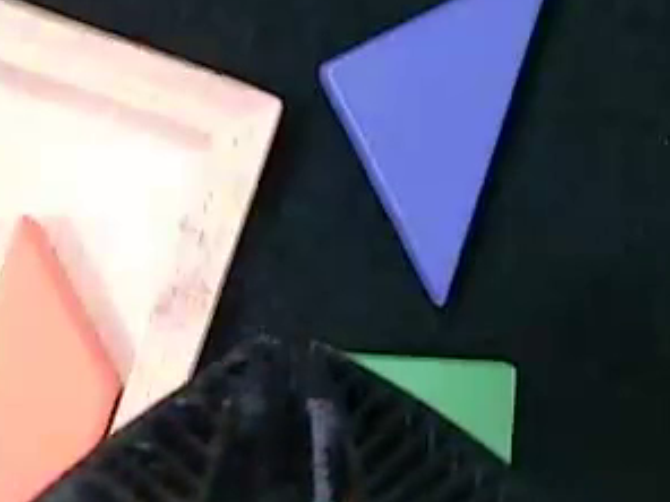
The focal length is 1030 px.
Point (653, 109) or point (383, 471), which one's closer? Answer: point (383, 471)
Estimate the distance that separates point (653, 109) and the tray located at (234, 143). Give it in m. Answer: 0.079
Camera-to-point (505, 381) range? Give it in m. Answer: 0.180
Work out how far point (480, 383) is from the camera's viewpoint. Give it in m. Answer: 0.180
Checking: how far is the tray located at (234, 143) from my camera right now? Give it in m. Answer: 0.182
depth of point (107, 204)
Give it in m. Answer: 0.185
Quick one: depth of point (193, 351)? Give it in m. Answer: 0.182
